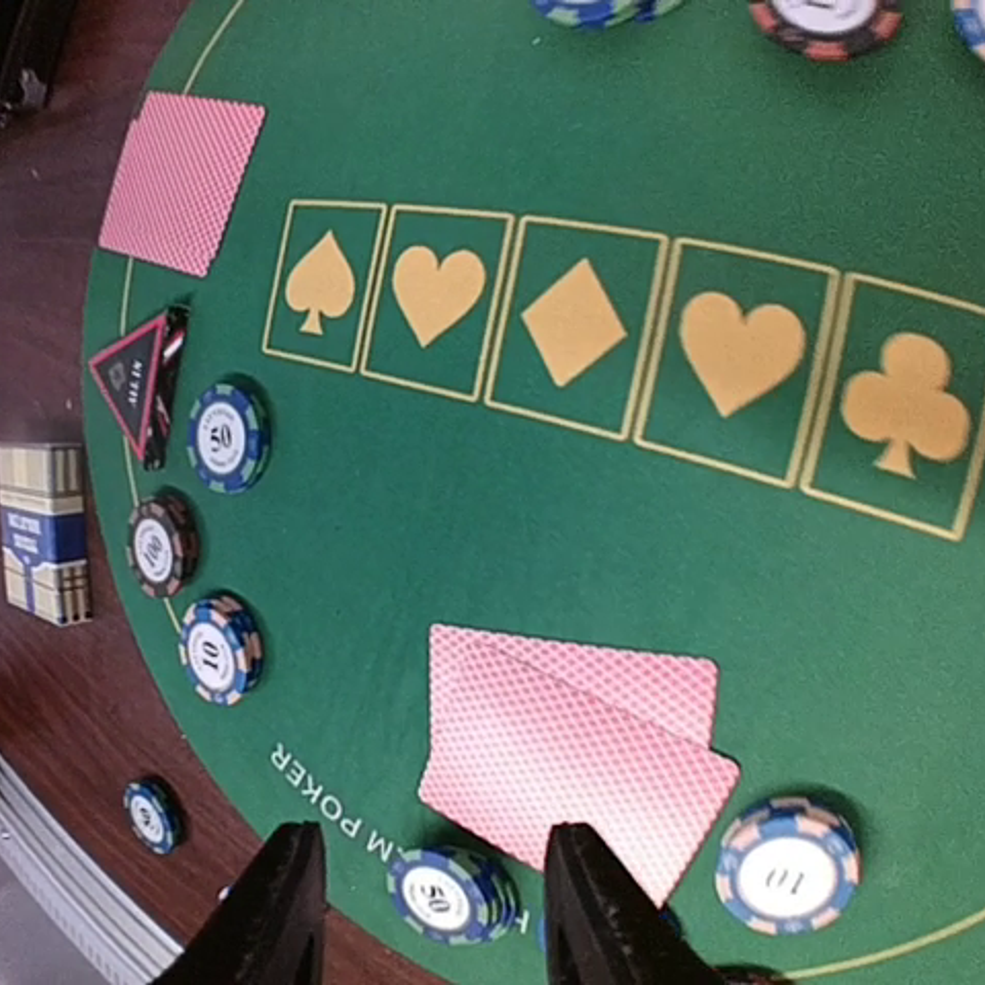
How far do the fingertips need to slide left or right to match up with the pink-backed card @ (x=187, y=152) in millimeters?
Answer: 101 millimeters to the left
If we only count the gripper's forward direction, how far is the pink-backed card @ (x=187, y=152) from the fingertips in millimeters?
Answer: approximately 230 millimeters
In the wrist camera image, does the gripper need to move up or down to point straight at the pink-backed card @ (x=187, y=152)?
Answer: up
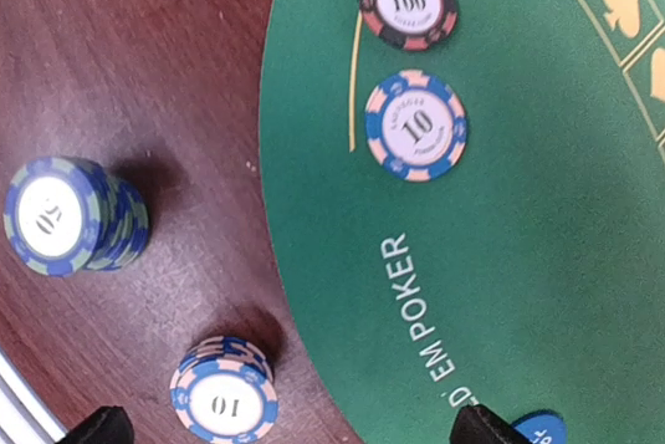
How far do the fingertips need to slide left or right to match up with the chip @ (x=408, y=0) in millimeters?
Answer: 46 millimeters to the right
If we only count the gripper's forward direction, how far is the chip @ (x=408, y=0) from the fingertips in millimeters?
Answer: approximately 104 millimeters
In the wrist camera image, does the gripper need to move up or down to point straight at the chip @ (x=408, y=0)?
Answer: up
